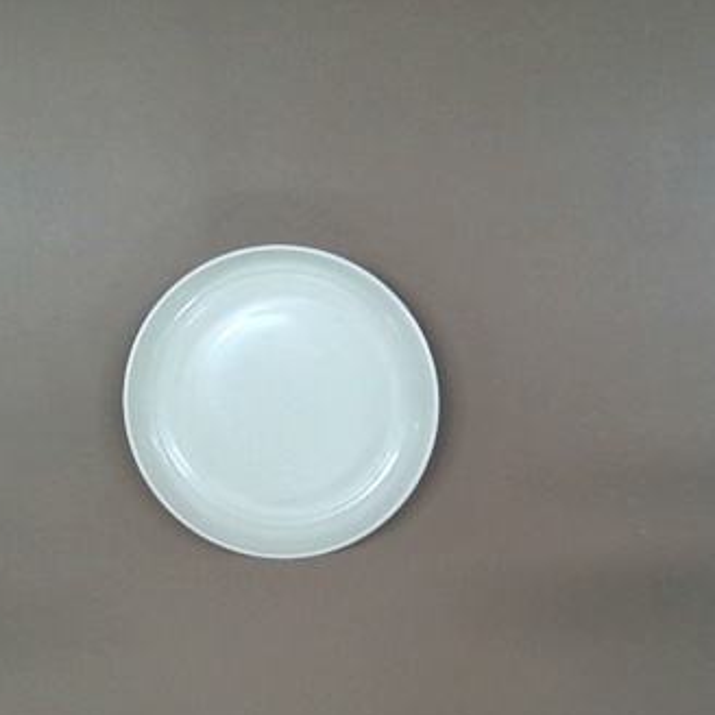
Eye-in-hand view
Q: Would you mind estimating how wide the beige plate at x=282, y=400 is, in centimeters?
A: Just about 20.3 cm.
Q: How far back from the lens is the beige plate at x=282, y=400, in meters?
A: It's roughly 0.553 m from the lens.
